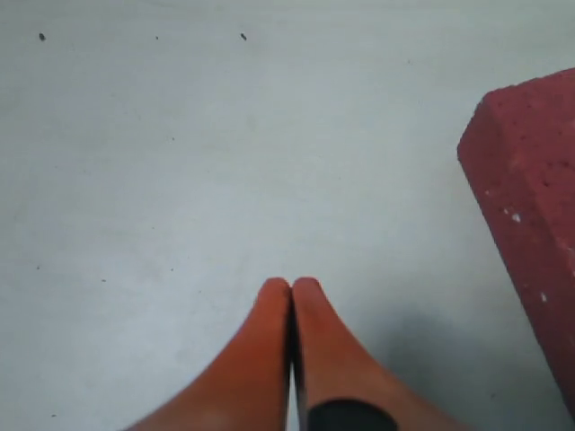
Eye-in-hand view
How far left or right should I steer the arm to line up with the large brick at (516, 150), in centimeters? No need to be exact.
7 to the right
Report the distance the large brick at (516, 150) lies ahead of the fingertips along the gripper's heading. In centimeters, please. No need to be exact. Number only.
3
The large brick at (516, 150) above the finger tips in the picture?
yes
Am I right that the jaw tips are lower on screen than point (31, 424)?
no
